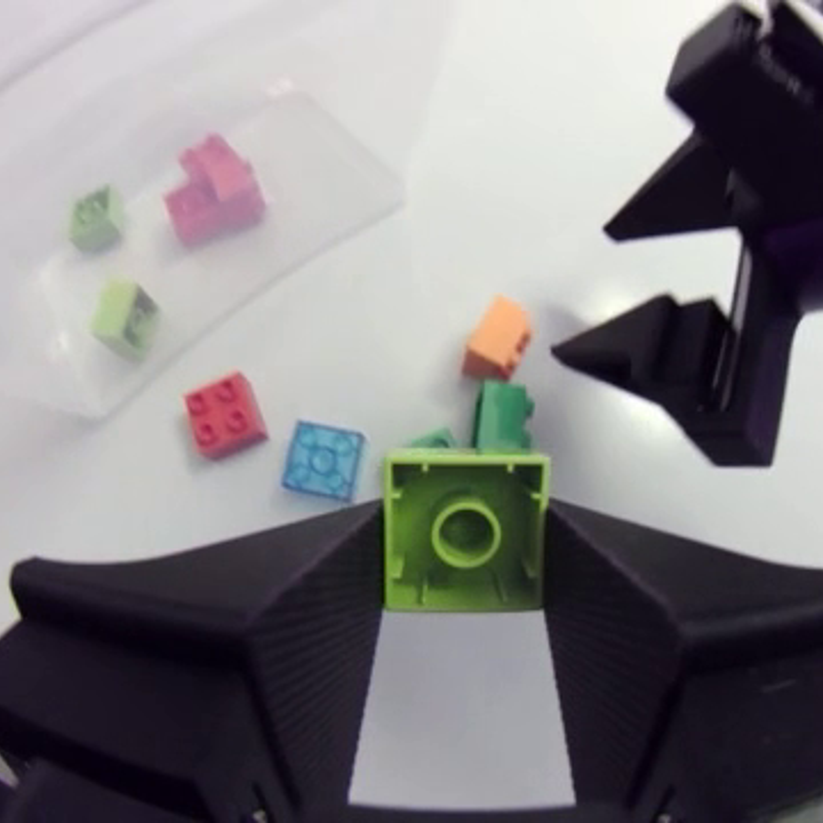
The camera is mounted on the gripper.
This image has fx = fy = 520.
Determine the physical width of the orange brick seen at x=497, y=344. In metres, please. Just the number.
0.025
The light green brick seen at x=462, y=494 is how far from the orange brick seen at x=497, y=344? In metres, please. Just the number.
0.141
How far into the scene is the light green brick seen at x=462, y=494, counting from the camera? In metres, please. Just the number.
0.098
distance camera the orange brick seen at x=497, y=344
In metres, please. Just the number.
0.233
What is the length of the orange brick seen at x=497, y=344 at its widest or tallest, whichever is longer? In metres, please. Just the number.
0.037
